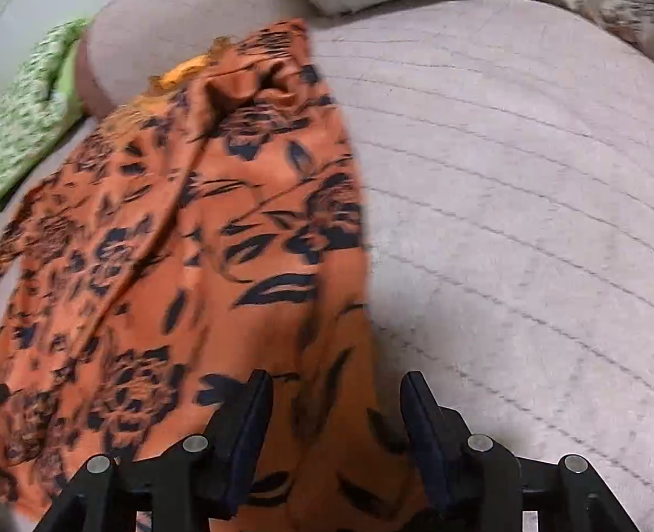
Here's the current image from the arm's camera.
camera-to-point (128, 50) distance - 18.0 inches.
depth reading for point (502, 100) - 8.9 inches.
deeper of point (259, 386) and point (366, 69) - Point (366, 69).
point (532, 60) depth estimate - 9.6 inches.
